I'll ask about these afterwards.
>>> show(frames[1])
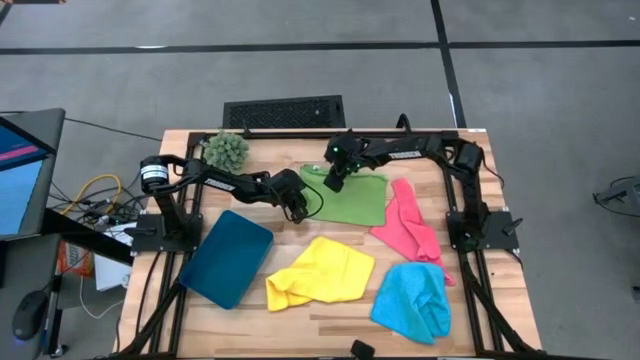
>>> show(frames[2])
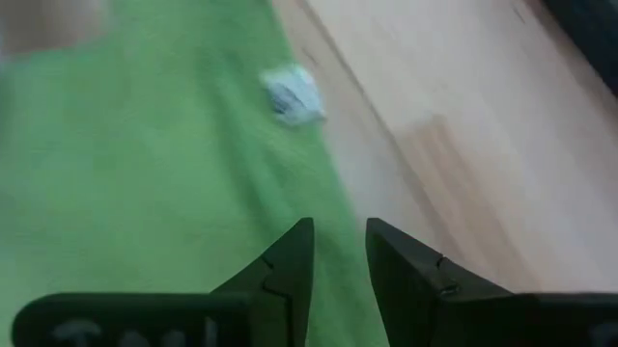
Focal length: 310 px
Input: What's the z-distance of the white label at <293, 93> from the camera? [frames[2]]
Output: About 5.2in
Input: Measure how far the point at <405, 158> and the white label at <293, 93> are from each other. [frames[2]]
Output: About 2.1in
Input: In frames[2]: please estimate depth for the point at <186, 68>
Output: About 5.2in
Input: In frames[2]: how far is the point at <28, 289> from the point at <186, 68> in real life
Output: About 4.1in
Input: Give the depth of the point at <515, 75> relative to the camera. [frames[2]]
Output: About 5.4in
